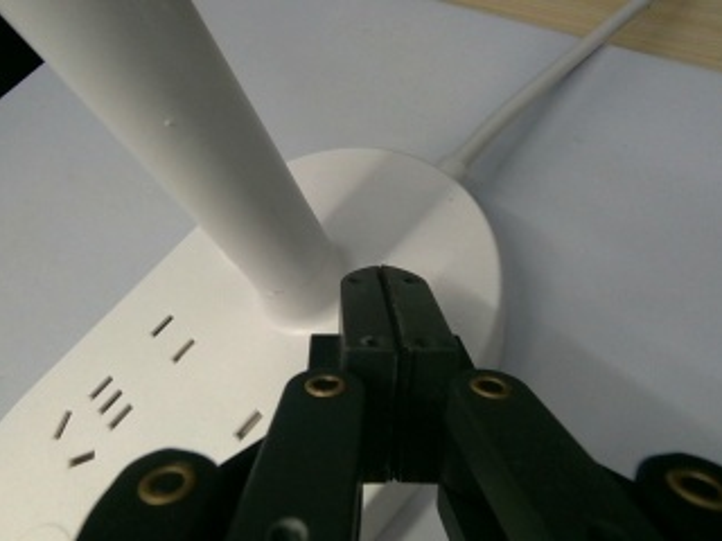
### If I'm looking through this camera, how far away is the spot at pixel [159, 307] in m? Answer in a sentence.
I'd estimate 0.146 m.

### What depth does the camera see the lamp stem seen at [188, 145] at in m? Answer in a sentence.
I'd estimate 0.078 m.

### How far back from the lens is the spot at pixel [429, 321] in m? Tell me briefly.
0.081 m or so.

